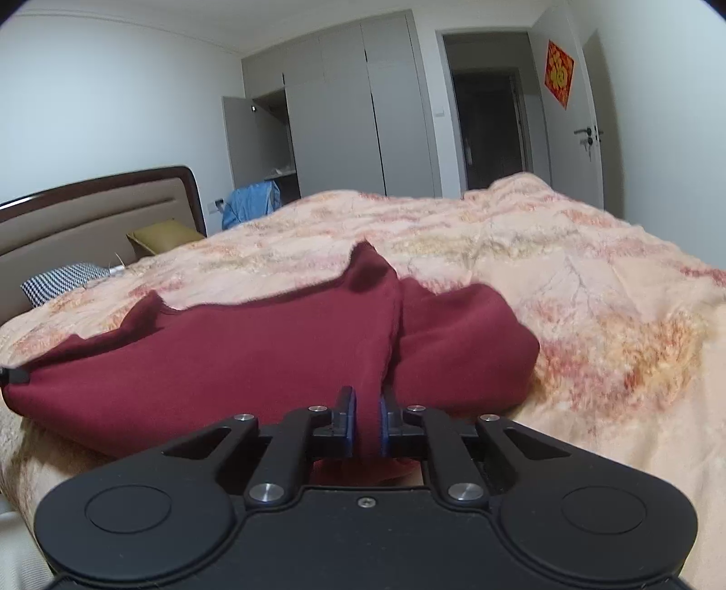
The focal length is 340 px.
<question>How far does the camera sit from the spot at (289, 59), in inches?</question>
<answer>Looks like 103.4 inches.</answer>
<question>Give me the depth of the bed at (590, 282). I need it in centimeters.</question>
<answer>I'd estimate 32.4 centimeters.</answer>
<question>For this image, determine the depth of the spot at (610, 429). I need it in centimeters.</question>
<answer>Somewhere near 15.5 centimeters.</answer>
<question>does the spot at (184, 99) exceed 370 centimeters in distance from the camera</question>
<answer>No</answer>
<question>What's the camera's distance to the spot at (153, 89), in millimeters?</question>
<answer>About 1820 millimeters from the camera.</answer>
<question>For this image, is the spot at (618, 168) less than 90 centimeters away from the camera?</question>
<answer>No</answer>
